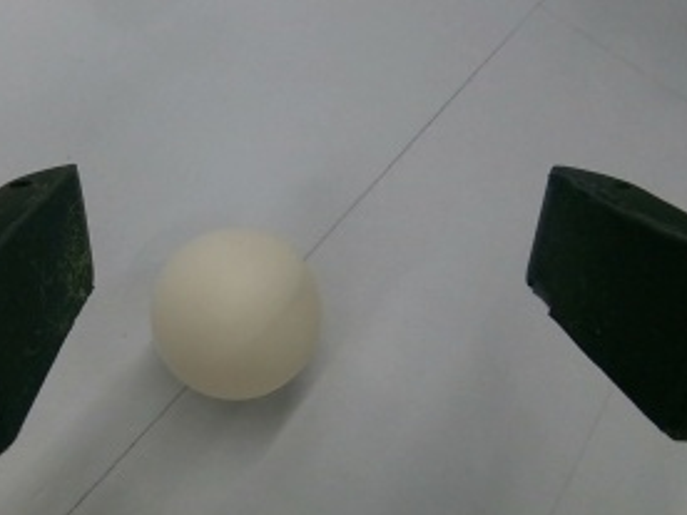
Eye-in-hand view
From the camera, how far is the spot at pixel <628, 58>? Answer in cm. 23.5
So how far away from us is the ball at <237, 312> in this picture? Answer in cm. 11.0
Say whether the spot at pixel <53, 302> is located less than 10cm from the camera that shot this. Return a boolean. True
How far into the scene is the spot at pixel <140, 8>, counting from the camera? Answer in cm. 18.3
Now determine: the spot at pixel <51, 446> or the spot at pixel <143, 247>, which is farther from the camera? spot at pixel <143, 247>
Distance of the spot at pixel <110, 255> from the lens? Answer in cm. 14.4
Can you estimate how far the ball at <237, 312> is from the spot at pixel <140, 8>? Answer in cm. 13.4
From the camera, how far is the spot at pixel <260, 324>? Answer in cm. 11.1
